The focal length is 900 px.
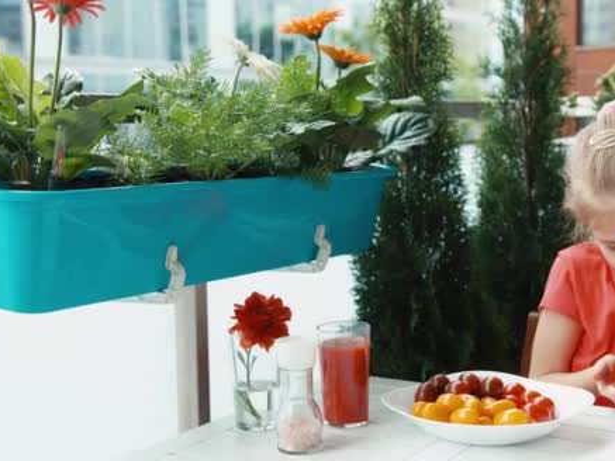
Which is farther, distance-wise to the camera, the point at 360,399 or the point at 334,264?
the point at 334,264

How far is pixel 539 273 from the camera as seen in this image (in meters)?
2.18

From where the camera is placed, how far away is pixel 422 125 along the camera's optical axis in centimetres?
171

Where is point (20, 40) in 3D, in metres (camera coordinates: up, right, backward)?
(0.36, -0.55, -1.72)

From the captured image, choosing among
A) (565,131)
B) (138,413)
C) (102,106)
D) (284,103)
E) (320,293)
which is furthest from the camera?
(565,131)

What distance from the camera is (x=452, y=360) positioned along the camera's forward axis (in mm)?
1980

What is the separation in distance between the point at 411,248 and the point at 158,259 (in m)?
0.75

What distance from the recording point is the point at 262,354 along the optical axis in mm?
1693

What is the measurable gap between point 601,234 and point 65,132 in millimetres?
860

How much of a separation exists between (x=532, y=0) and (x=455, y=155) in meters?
0.49

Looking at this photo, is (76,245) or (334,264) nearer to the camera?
(76,245)

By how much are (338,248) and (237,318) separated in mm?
342

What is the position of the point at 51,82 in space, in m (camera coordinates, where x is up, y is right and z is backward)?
(0.22, -0.38, -1.35)

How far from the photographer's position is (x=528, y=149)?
2.23 metres

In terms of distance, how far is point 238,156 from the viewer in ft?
4.38

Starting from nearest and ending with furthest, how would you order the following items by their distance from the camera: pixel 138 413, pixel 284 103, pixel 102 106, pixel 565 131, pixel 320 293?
pixel 102 106 < pixel 284 103 < pixel 138 413 < pixel 320 293 < pixel 565 131

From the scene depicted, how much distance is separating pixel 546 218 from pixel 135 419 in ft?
3.65

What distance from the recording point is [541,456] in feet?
3.93

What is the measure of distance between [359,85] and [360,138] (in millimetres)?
91

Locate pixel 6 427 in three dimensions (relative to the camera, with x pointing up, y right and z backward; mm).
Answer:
(-333, -507, -1524)

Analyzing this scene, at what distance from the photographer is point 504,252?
221 centimetres

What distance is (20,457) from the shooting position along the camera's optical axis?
5.09ft

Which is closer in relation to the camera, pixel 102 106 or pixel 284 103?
pixel 102 106
